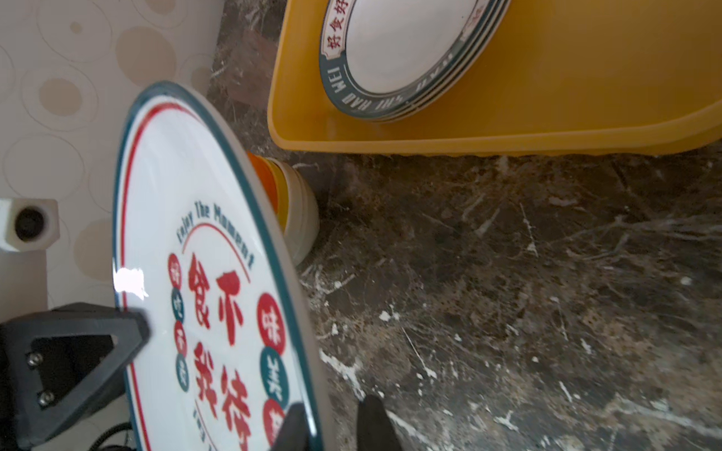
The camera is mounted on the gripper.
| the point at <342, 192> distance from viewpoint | 37.9 centimeters |
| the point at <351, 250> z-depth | 35.9 centimeters |
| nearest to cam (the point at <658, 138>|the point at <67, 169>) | the point at <658, 138> |
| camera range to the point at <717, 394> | 18.7 centimeters |
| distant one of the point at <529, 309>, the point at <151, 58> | the point at <151, 58> |
